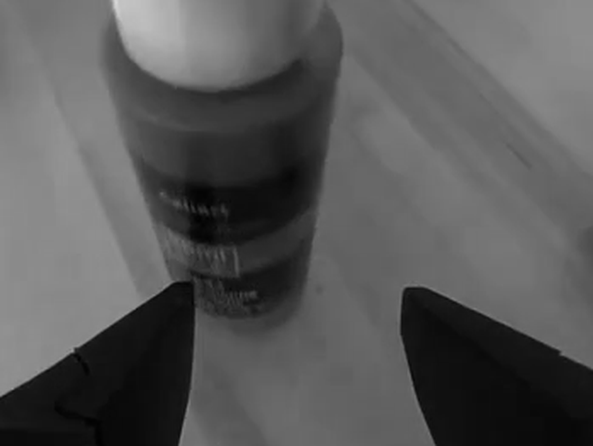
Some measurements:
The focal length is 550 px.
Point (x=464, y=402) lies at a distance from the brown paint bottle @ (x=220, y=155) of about 0.05 meters.
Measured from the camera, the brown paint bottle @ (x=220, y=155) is 0.07 meters away.
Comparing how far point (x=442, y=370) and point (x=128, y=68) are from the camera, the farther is point (x=442, y=370).
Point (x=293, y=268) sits 0.11 meters from the camera.
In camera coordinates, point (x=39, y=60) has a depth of 0.17 meters.
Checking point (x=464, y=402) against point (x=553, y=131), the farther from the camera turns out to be point (x=553, y=131).
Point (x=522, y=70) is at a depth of 0.18 meters.
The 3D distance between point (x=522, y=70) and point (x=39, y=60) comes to 0.15 meters.
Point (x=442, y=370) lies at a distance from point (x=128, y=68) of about 0.07 meters.
